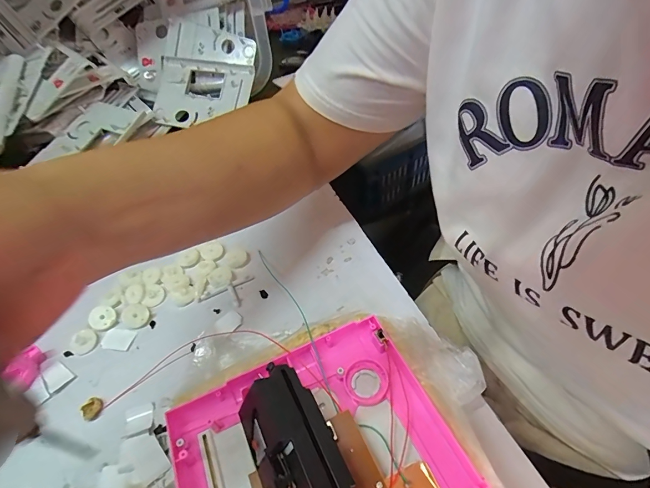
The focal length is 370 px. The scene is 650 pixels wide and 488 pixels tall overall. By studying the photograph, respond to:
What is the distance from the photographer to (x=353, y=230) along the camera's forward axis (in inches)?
16.03

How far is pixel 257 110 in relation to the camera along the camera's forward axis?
1.007 feet

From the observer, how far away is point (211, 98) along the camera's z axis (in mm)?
578

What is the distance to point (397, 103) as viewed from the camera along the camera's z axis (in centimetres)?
28.8

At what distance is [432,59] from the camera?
0.25m

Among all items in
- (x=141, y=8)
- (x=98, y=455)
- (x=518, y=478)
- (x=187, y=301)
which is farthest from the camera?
(x=141, y=8)

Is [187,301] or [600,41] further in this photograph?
[187,301]

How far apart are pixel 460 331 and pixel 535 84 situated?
0.793 feet

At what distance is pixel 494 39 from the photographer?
210 mm

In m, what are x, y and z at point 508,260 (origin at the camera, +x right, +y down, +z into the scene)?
(0.111, 0.010, 0.225)

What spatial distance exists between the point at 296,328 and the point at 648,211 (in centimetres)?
25.6

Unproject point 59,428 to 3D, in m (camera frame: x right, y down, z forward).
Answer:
(-0.208, 0.144, 0.289)

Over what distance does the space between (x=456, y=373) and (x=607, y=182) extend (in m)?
0.15

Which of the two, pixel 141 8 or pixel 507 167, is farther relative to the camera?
pixel 141 8

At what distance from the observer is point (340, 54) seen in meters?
0.27

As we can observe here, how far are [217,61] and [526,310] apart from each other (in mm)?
571

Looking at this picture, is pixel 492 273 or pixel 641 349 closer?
pixel 641 349

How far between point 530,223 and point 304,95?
0.623ft

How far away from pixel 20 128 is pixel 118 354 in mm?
397

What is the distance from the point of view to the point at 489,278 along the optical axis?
248 mm

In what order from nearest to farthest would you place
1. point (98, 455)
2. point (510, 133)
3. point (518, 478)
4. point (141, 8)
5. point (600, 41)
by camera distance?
point (600, 41)
point (510, 133)
point (518, 478)
point (98, 455)
point (141, 8)

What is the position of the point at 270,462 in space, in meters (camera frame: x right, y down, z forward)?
(-0.030, 0.122, 0.207)

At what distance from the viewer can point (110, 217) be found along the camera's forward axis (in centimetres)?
18.0
